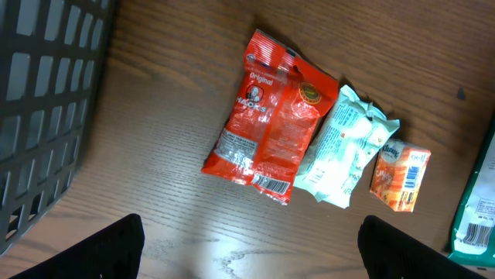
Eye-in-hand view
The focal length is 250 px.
Of the snack bag at <288, 92> and the small orange box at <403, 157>, the one closer to the gripper's fingertips is the snack bag.
